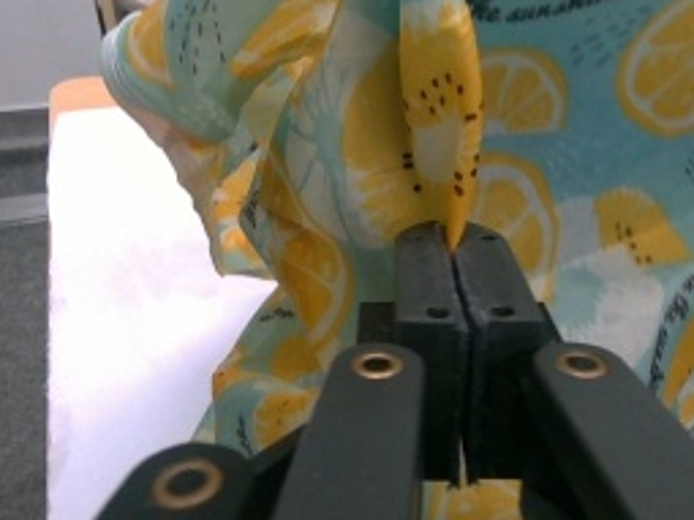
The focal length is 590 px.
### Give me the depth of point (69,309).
32.2 cm

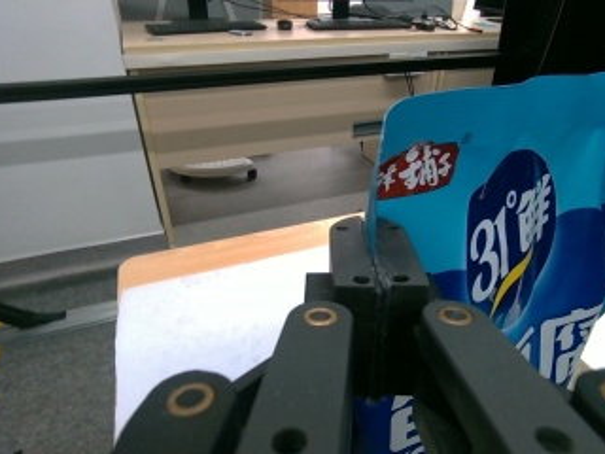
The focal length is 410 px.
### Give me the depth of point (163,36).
141.8 cm

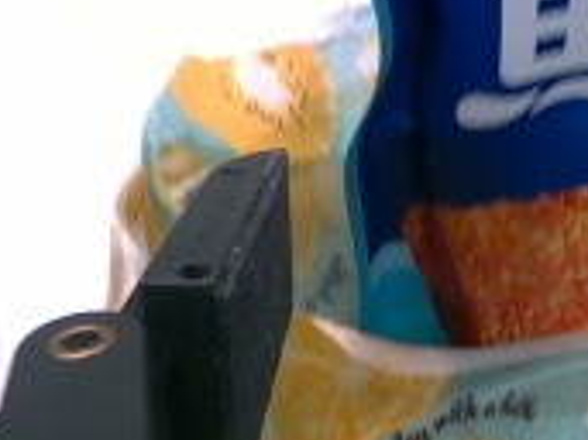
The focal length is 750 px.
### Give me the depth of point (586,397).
17.5 cm

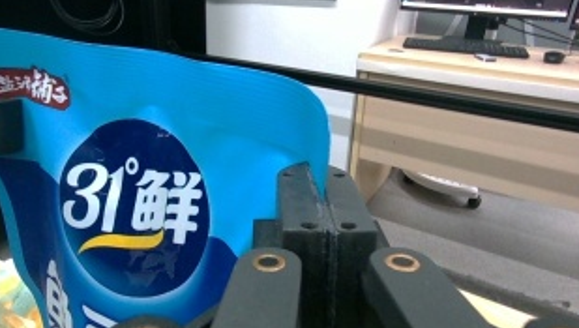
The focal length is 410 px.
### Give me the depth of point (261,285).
6.3 cm

